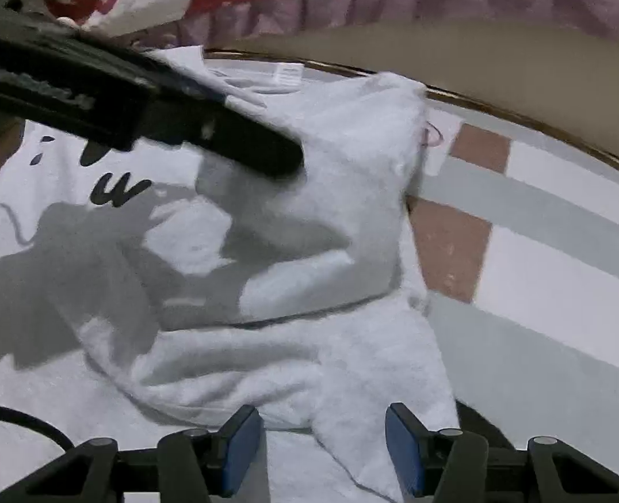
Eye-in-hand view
<question>What's the length of the vector from the striped sheet at (581,276) to pixel (592,245)? Answer in cm.</question>
<answer>Close to 3.7 cm.</answer>
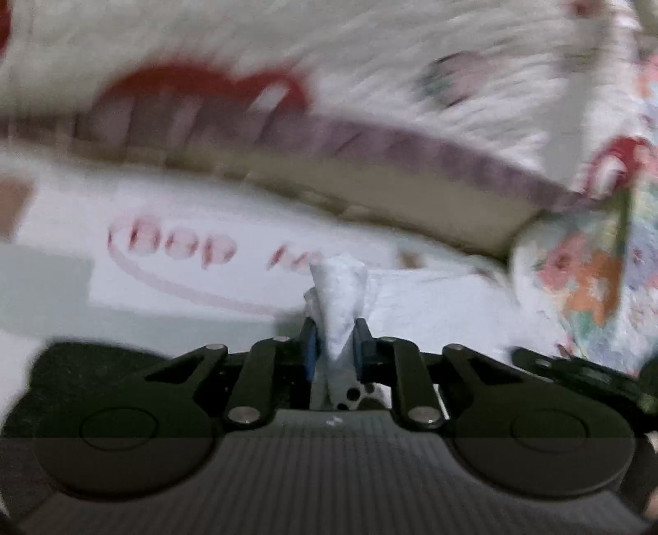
<question>What's the length of the vector from pixel (445,155) to pixel (99,224)? Answer in cm.</question>
<answer>Close to 35.9 cm.</answer>
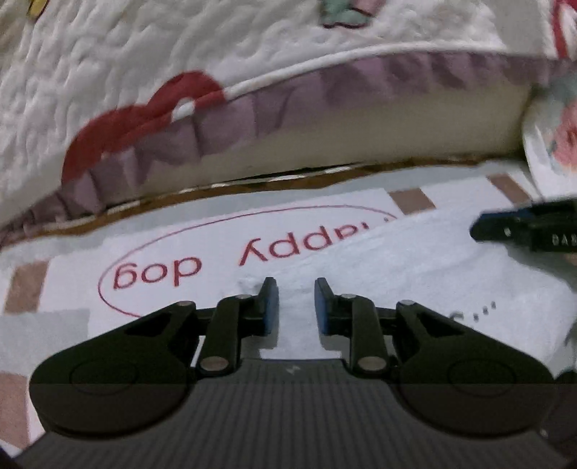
<question>What's the length of the vector from the quilt at (144,72) to pixel (205,26)? Answer in cm.</question>
<answer>Close to 6.3 cm.</answer>
